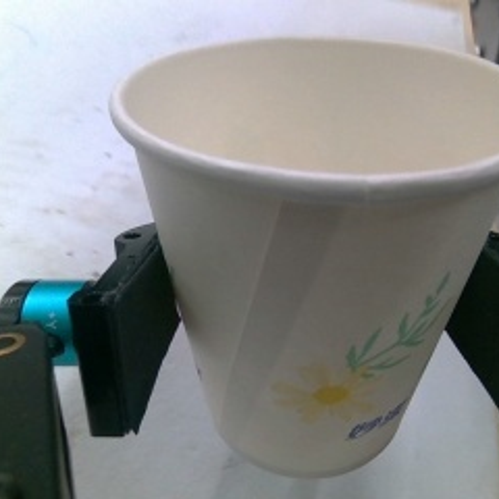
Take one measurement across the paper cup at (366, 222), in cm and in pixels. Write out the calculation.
True size ~ 7.2 cm
Edges: (306, 40), (419, 379)
Size in the image = sqrt((419 - 306)**2 + (379 - 40)**2) = 357 px
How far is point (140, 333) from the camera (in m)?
0.080
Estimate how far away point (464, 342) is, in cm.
9.2
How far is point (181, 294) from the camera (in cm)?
8.1
